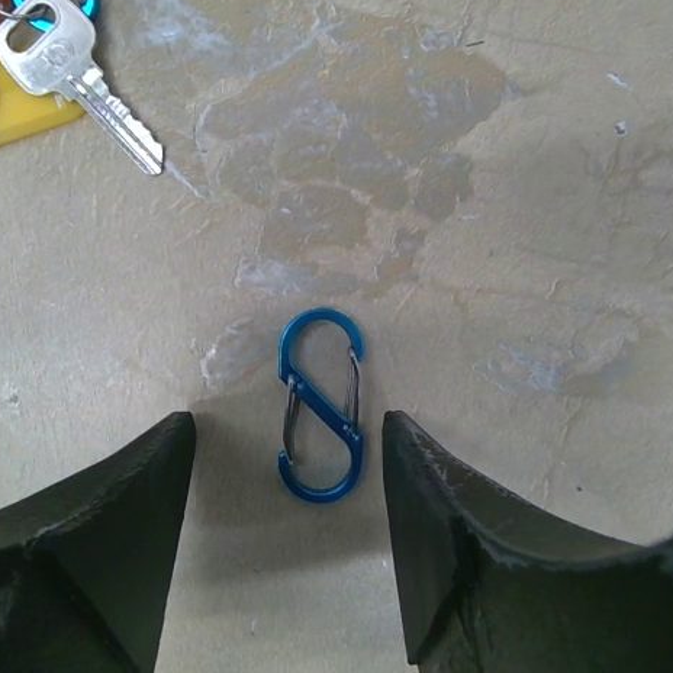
(1) If the camera stays put, does the yellow-tagged key at [16, 115] need to go right or left to end up horizontally centred?
Options: left | right
Solution: right
(2) Toward the blue clip at [343, 422]: must the yellow-tagged key at [16, 115] shift left or right in the frame?
Options: right | left
Solution: right
(3) Hey, quick question: would the blue clip at [343, 422] be narrow enough for the gripper if the fingers open to 3.8 centimeters?
Options: Yes | No
Solution: Yes
(4) Given the yellow-tagged key at [16, 115], is the blue clip at [343, 422] down or up from it in the picture?
Options: down | up
Solution: down
